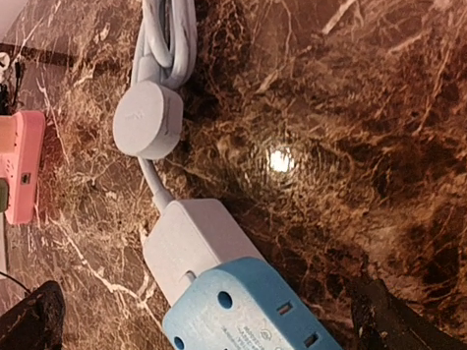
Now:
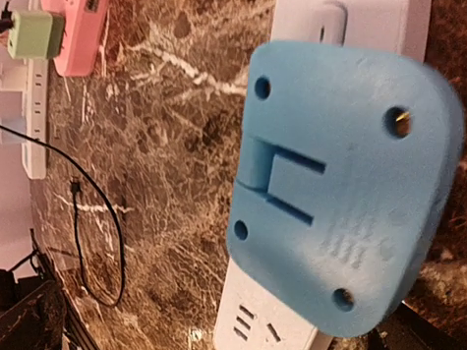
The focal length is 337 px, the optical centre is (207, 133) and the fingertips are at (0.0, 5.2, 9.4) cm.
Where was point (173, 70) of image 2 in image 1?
[72, 249]
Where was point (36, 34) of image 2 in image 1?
out of view
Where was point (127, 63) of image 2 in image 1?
[50, 228]
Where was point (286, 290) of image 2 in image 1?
out of view
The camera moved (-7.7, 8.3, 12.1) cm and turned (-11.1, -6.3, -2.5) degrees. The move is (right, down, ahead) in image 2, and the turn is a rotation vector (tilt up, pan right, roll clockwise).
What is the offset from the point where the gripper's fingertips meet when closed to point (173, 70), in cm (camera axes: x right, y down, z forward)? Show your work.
Same point in image 1: (72, 249)
Lens distortion: too large to triangulate
Depth by eye ≈ 19.5 cm
Right of the camera = (x - centre x) * depth / focal length = (173 - 207) * 19.5 / 337 = -2.0 cm
Down from the camera = (y - centre y) * depth / focal length = (70 - 133) * 19.5 / 337 = -3.6 cm
From the fingertips = (right, down, depth) - fingertips = (-2.0, -3.6, 19.5) - (0.0, 5.2, 9.4) = (-2.0, -8.8, 10.1) cm
Would closing now pinch that exact spot? no
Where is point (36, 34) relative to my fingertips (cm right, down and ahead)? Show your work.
Same point in image 1: out of view, so can't triangulate
Depth by eye ≈ 25.6 cm
Right of the camera ≈ -14.6 cm
Down from the camera ≈ -8.4 cm
From the fingertips = (right, down, depth) - fingertips = (-14.6, -8.4, 25.6) - (0.0, 5.2, 9.4) = (-14.6, -13.6, 16.2) cm
Would closing now pinch that exact spot? no
